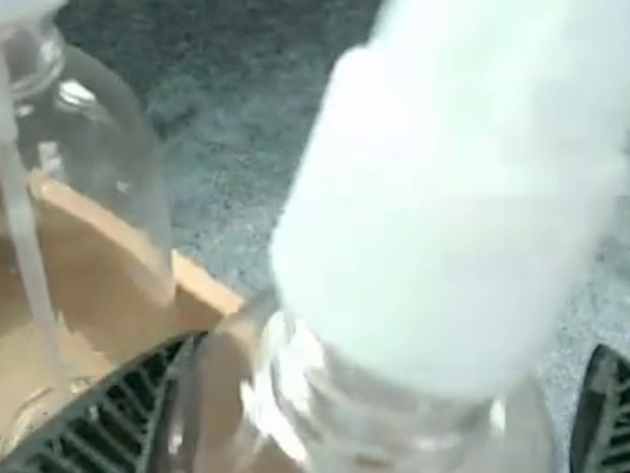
Q: camera distance: point (39, 199) less than point (240, 4)? (yes/no)
A: Yes.
Q: Tell me whether point (42, 150) is closer to the camera than point (214, 70). (yes/no)
A: Yes.
Q: Range to point (52, 6) in centimeters? Digits only.
A: 9.6
Q: Of point (218, 302) and point (83, 431), which lies nearer to the camera?
A: point (83, 431)
Q: So how far is point (52, 6) from point (83, 431) in centimeters? Digits only.
A: 5.1
Q: How far is point (240, 4) from point (42, 150) in centimeters? Digits only.
A: 21.9
